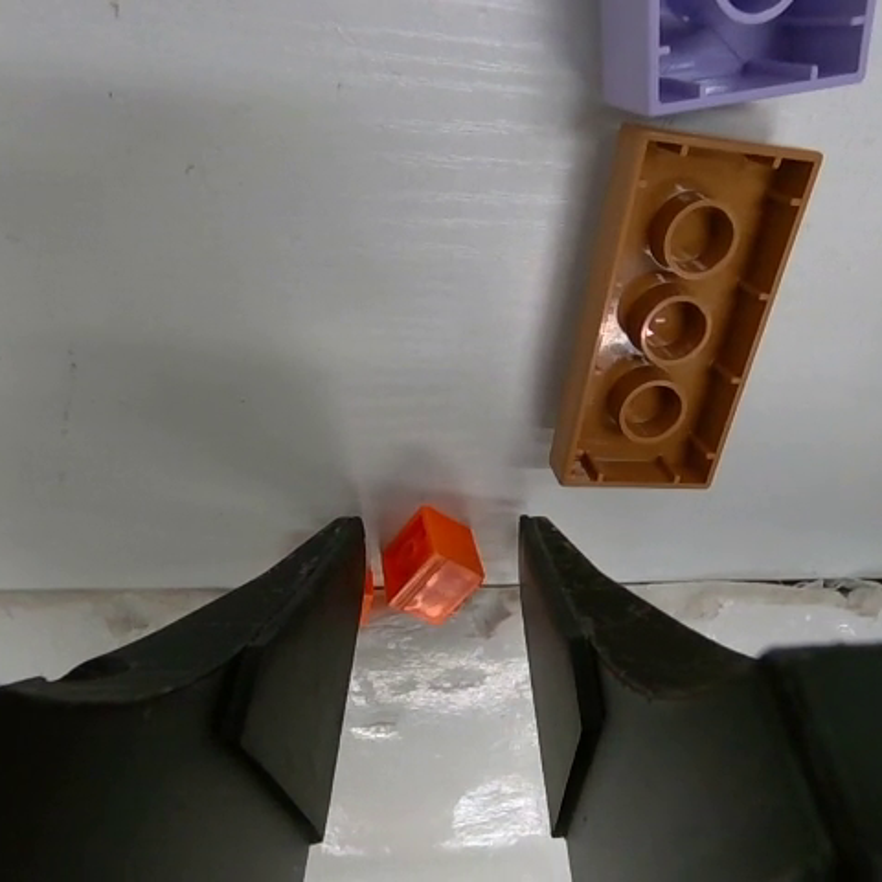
Between the purple lego at [737, 46] and the upside-down brown lego at [678, 313], which sits farther from the robot's fingertips?
The purple lego.

To get the purple lego at [737, 46] to the tiny orange-red lego at [432, 563], which way does it have to go in the frame: down or up?
Down.

Measured against the tiny orange-red lego at [432, 563], does the upside-down brown lego at [678, 313] sit left or right in the frame?
Right.

